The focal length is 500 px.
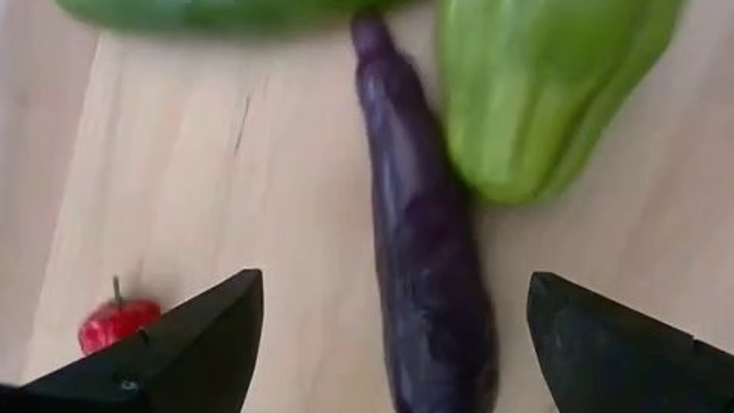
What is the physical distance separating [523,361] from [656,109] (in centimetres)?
14.3

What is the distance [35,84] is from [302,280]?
147 millimetres

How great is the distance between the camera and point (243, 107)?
0.205 meters

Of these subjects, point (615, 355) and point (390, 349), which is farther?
point (390, 349)

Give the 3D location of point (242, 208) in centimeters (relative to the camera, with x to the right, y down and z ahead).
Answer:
(-5.4, 0.1, 21.1)

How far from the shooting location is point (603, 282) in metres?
0.204

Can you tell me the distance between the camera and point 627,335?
0.257 feet

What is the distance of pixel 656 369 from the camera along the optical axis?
6.8cm

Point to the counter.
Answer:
[225, 158]

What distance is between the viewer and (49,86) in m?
0.210

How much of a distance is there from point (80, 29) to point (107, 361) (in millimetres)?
194

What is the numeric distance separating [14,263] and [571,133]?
24.5 centimetres

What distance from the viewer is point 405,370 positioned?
184mm

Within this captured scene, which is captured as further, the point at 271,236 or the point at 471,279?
the point at 271,236

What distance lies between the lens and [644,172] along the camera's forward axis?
197 millimetres

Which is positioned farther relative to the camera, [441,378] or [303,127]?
[303,127]

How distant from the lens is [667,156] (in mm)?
196

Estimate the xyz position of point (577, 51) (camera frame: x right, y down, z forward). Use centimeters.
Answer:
(5.9, -4.4, 14.3)
